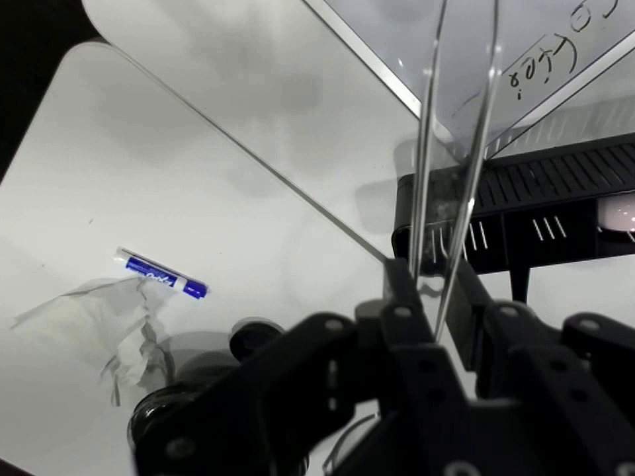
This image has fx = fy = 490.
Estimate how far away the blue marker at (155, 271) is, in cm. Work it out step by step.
True size ≈ 12.3 cm
Edge pixels: (116, 254), (205, 293)
Size in pixels = √((205 - 116)² + (293 - 254)²) = 97 px
Distance from the camera = focal length · true size / size in pixels = 490 · 12.3 / 97 = 62.1 cm
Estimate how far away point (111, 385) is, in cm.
79.2
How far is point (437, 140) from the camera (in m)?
0.486
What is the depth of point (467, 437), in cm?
7.6
